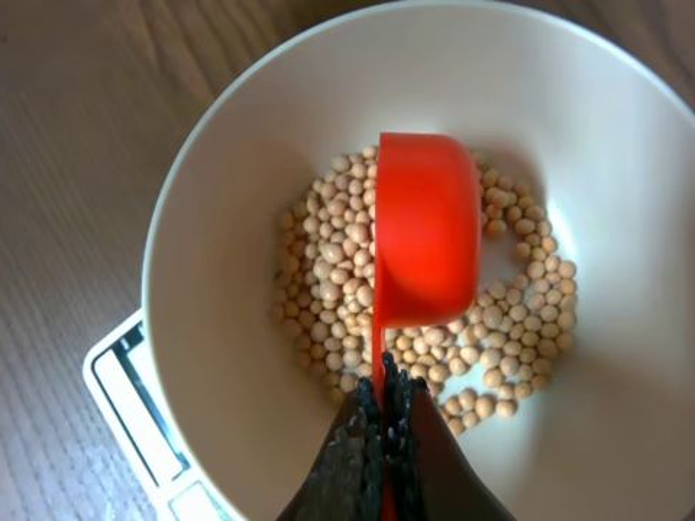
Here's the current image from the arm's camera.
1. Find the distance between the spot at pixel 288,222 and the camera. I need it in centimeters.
19.1
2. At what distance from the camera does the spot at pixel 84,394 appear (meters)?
0.238
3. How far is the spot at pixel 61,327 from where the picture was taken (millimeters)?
247
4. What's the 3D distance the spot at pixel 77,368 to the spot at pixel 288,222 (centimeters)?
14.1
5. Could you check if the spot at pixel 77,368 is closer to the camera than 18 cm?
no
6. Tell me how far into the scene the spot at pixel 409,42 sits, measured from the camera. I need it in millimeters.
151
